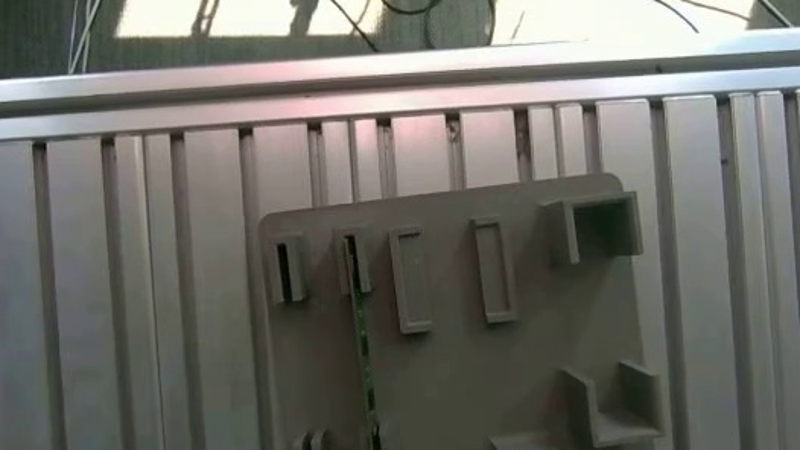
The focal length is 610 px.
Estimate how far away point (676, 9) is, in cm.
118.8
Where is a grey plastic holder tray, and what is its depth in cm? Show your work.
Position in the image: (499, 294)
Endpoints: (278, 405), (642, 361)
Span in pixels = sqrt((642 - 278)**2 + (405 - 361)**2) = 367 px
Physical span ~ 20.5 cm
Distance = focal length * physical span / span in pixels = 610 * 20.5 / 367 = 34.1 cm
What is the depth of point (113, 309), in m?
0.342
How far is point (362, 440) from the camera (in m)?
0.332
